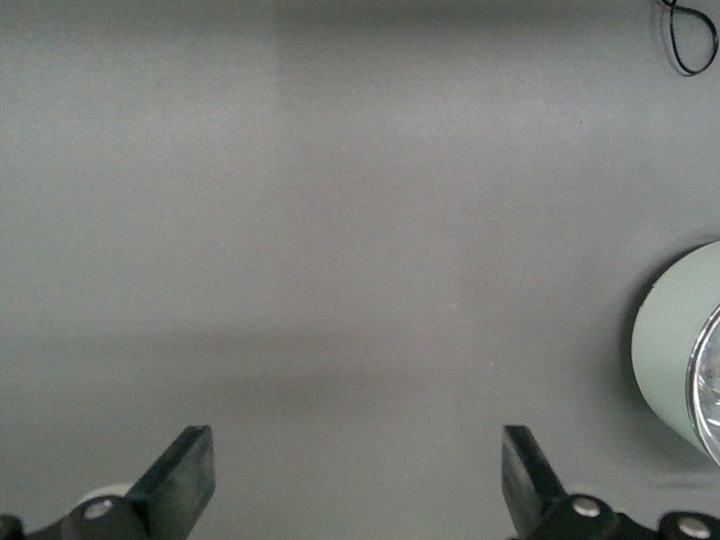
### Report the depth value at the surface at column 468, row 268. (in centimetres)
I'd say 57.3 centimetres.

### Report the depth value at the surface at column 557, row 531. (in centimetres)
I'd say 9.7 centimetres.

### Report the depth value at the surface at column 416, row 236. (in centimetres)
I'd say 57.0 centimetres.

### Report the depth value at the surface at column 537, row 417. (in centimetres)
I'd say 59.7 centimetres.

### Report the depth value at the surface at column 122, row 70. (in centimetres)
I'd say 56.2 centimetres.

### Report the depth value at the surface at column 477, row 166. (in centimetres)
I'd say 55.3 centimetres.

